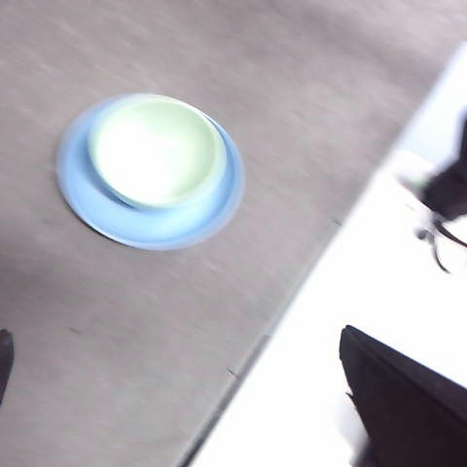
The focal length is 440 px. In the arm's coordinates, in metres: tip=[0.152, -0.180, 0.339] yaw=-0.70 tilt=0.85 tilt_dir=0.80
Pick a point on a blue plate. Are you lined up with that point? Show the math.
Blue plate: pixel (176, 228)
Going straight down, the gripper lands at: (152, 432)
Gap right in the image ≈ 0.020 m
Gap up in the image ≈ 0.205 m
Image right, in the arm's axes = (cos(yaw), sin(yaw)) = (cos(-0.70), sin(-0.70)) = (0.765, -0.644)
Image up, in the arm's axes = (-sin(yaw), cos(yaw)) = (0.644, 0.765)
Move = gap right × image right + gap up × image up = 0.020 × (0.765, -0.644) + 0.205 × (0.644, 0.765) = (0.147, 0.144) m
Goal = tip + move = (0.152, -0.180) + (0.147, 0.144) = (0.299, -0.036) m
Distance to move = √(0.147² + 0.144²) = 0.206 m
Lined up (within 0.02 m)? 0.206 ≥ 0.02, so no
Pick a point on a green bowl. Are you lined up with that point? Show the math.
Green bowl: pixel (157, 151)
Going straight down, the gripper lands at: (152, 432)
Gap right in the image ≈ -0.003 m
Gap up in the image ≈ 0.310 m
Image right, in the arm's axes = (cos(yaw), sin(yaw)) = (cos(-0.70), sin(-0.70)) = (0.765, -0.644)
Image up, in the arm's axes = (-sin(yaw), cos(yaw)) = (0.644, 0.765)
Move = gap right × image right + gap up × image up = -0.003 × (0.765, -0.644) + 0.310 × (0.644, 0.765) = (0.197, 0.239) m
Goal = tip + move = (0.152, -0.180) + (0.197, 0.239) = (0.349, 0.059) m
Distance to move = √(0.197² + 0.239²) = 0.310 m
Lined up (within 0.02 m)? 0.310 ≥ 0.02, so no
